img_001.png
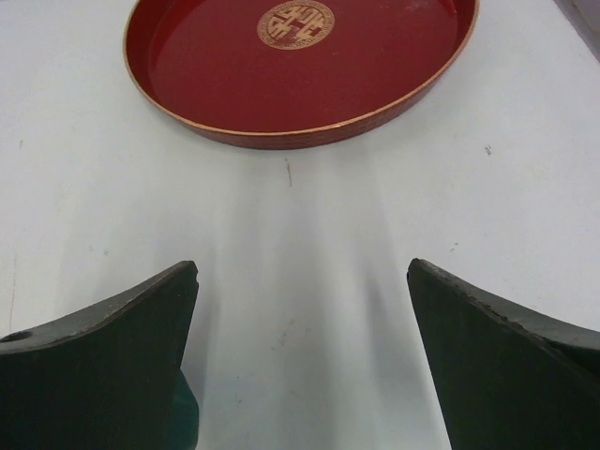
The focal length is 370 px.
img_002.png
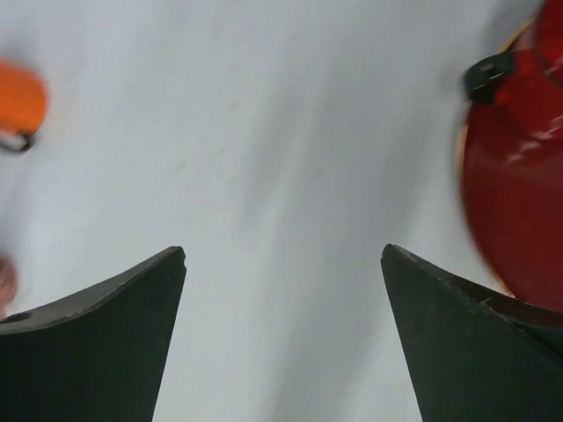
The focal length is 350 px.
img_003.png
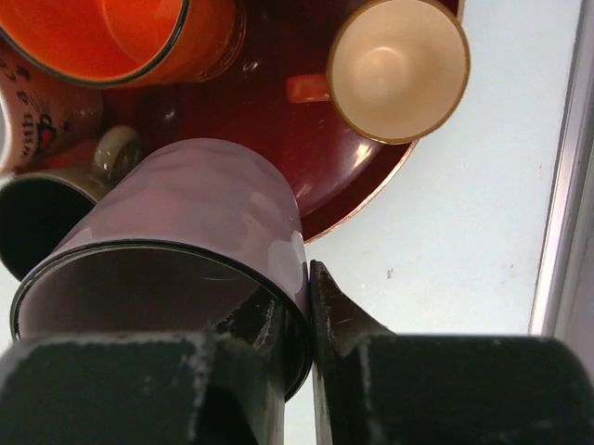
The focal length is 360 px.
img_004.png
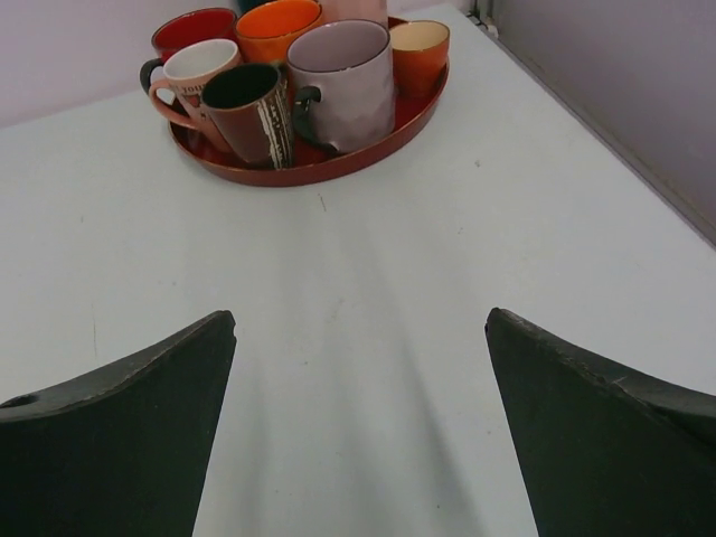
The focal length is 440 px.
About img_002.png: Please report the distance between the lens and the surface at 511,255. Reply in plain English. That's 26.5 cm.
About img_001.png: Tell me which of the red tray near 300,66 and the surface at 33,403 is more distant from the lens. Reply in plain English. It's the red tray near 300,66.
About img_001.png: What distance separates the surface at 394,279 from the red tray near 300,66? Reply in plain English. I get 20.2 cm.
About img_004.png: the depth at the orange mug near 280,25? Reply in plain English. Approximately 45.5 cm.
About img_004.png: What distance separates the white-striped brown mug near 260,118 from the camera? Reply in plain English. I'd estimate 34.7 cm.
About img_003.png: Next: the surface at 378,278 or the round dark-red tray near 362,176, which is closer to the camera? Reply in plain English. The round dark-red tray near 362,176 is closer.
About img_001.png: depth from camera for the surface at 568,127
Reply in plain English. Depth: 25.5 cm.
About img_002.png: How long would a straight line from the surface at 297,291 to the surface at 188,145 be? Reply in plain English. Roughly 18.9 cm in a straight line.
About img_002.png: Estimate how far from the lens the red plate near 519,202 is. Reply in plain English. The depth is 26.4 cm.
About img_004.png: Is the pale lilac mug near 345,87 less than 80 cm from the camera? Yep
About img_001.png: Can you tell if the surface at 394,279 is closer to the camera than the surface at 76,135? Yep
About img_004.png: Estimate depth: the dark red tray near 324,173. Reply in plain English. About 37.6 cm.
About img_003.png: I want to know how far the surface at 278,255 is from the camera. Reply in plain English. Looks like 10.6 cm.
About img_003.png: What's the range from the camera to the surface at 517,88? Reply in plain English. Around 22.2 cm.
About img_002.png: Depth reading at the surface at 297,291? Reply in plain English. Depth: 32.0 cm.
